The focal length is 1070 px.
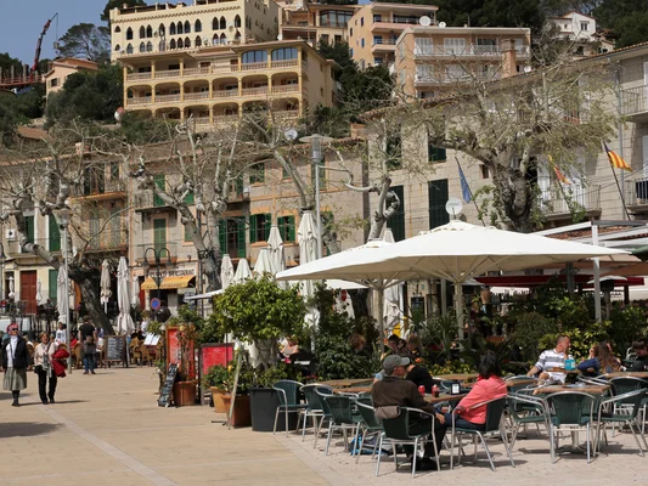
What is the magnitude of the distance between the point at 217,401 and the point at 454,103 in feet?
55.6

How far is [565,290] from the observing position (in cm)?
1764

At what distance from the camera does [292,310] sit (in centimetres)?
1521

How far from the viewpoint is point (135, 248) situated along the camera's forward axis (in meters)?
58.7

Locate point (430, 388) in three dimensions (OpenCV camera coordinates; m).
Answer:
(1.19, 1.62, 11.94)

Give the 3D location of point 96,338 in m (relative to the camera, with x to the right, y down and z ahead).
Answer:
(-8.14, 3.42, 38.29)

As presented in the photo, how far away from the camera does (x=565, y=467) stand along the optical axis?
10.8 meters

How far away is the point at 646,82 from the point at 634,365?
80.0 ft

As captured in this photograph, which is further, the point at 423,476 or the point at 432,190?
the point at 432,190

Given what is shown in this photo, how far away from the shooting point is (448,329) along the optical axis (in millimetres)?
16983

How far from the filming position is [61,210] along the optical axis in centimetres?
3619

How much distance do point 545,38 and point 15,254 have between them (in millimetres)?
43229

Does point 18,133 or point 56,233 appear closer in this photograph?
point 56,233

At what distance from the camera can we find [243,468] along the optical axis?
11547 mm

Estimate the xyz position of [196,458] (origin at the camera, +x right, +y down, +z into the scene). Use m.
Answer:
(-1.49, 2.52, 12.49)

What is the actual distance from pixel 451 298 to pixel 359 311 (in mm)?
7249

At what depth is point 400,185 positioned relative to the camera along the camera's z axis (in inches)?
1773

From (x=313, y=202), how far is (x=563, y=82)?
9939 mm

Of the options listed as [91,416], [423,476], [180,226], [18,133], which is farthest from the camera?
[18,133]

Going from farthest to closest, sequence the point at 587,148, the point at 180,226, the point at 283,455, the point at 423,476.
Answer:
1. the point at 180,226
2. the point at 587,148
3. the point at 283,455
4. the point at 423,476

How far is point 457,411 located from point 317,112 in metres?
61.1

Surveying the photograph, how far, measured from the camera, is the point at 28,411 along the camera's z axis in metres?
20.2

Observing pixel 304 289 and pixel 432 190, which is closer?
pixel 304 289
